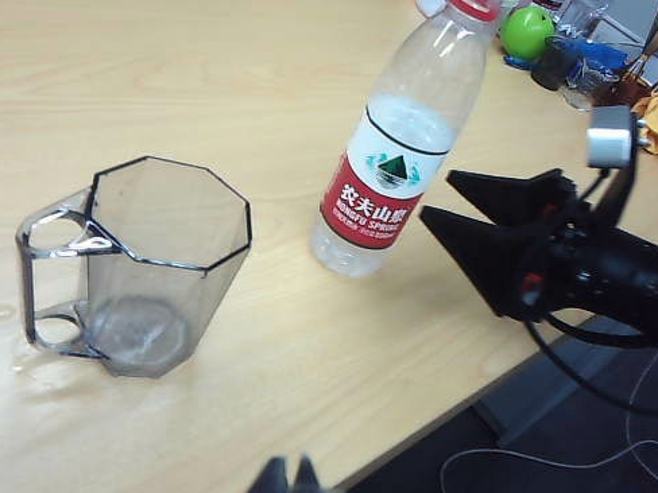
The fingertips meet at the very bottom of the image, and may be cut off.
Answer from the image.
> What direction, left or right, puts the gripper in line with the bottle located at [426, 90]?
right
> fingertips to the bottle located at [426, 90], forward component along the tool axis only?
approx. 30.9cm
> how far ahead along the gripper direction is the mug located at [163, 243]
approx. 23.2cm
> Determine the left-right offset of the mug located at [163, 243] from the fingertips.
left: 9.7cm
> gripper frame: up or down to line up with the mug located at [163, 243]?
down
